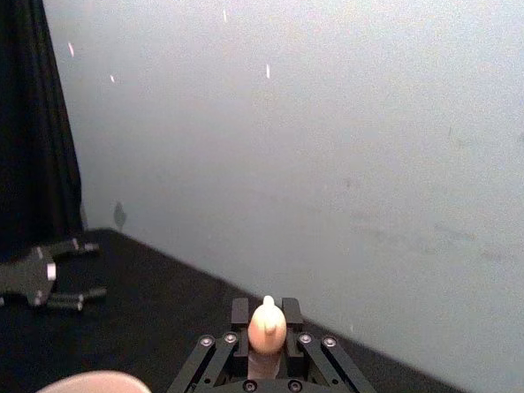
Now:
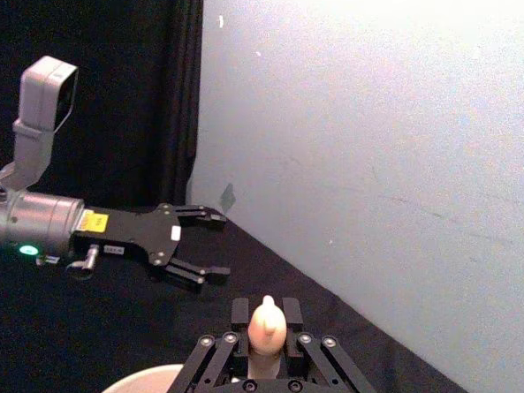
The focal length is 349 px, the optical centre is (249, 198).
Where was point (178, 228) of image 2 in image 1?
[53, 266]
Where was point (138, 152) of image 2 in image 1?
[18, 192]
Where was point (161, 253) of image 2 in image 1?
[39, 293]
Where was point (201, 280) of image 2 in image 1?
[80, 306]
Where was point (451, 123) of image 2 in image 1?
[263, 127]
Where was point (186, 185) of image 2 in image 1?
[78, 212]
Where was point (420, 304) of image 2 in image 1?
[278, 270]
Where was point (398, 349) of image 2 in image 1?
hidden
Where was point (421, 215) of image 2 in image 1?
[262, 201]
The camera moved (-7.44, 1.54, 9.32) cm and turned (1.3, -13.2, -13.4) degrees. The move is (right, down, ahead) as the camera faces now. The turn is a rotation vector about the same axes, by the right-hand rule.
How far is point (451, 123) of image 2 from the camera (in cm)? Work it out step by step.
Match in image 1: (263, 127)
Lens distortion: small
Without the rotation = (263, 127) rotated by (-1.3, 13.2, 13.4) degrees = (361, 147)
Parallax in x = 361 − 451 = -90 px
Pixels from centre = 361 − 249 = 112 px
Depth = (focal length × move right − pixels from centre × move ahead) / parallax = (349 × (-7.44) − 112 × 9.32) / (-90) = (-2596.56 − 1043.84) / (-90) = -3640.4 / (-90) = 40.4 cm
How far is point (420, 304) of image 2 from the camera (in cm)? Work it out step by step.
Match in image 1: (278, 270)
Lens distortion: small
Without the rotation = (278, 270) rotated by (-1.3, 13.2, 13.4) degrees = (342, 296)
Parallax in x = 342 − 420 = -78 px
Pixels from centre = 342 − 249 = 93 px
Depth = (focal length × move right − pixels from centre × move ahead) / parallax = (349 × (-7.44) − 93 × 9.32) / (-78) = (-2596.56 − 866.76) / (-78) = -3463.32 / (-78) = 44.4 cm
